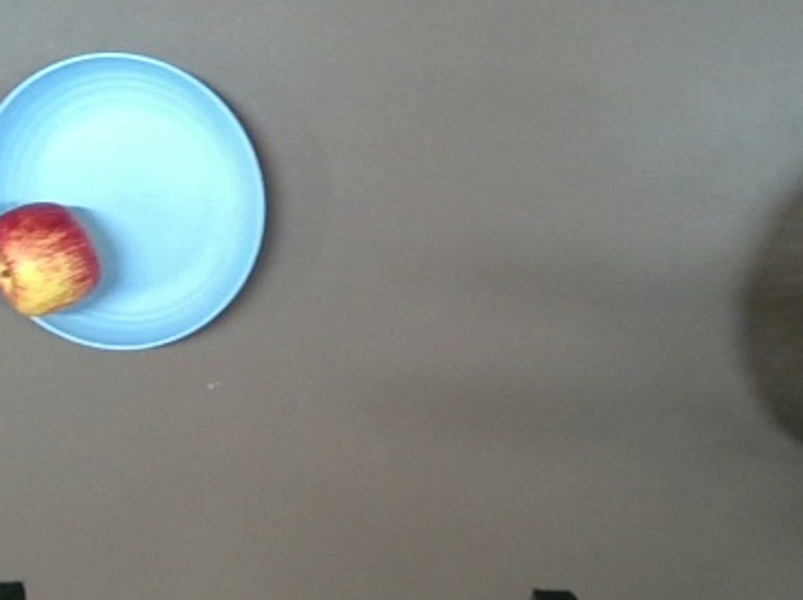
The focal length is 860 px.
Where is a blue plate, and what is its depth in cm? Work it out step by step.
Location: (117, 137)
Endpoints: (28, 78), (212, 320)
Apparent span = √((212 − 28)² + (320 − 78)²) = 304 px
True span ≈ 20.1 cm
Depth = focal length × true span ÷ apparent span = 860 × 20.1 ÷ 304 = 56.9 cm
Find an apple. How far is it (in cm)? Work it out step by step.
Location: (40, 251)
Endpoints: (15, 207), (65, 307)
Apparent span = √((65 − 15)² + (307 − 207)²) = 112 px
True span ≈ 7.2 cm
Depth = focal length × true span ÷ apparent span = 860 × 7.2 ÷ 112 = 55.3 cm
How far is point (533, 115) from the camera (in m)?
0.578
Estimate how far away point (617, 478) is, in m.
0.622
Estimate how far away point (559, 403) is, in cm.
61.3
